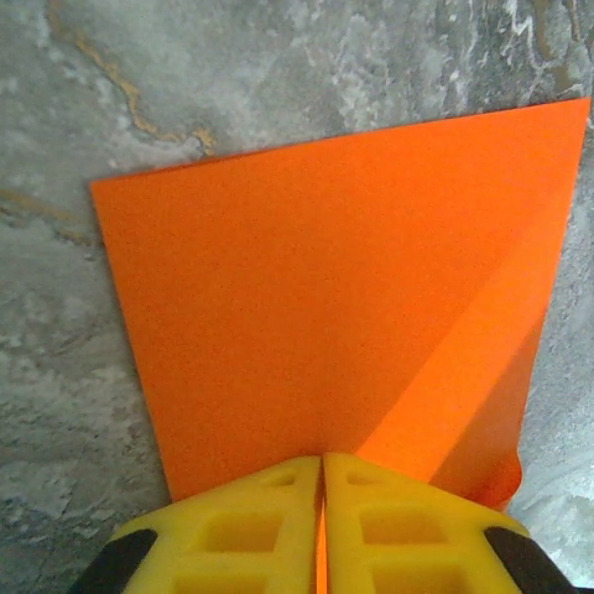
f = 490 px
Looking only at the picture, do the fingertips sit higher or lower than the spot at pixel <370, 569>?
Higher.
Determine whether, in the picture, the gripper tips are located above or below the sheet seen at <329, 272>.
Below.
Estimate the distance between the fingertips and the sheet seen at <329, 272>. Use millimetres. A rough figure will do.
43 mm.
